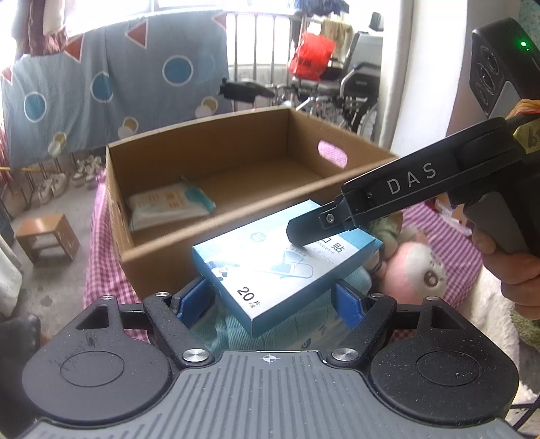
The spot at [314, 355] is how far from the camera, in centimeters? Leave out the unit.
6.3
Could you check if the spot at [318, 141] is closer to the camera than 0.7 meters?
Yes.
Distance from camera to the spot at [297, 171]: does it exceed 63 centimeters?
No.
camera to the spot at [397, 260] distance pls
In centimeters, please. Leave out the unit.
22.7
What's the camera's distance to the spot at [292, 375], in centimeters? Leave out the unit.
5.5
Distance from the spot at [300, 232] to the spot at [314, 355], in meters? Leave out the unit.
0.087
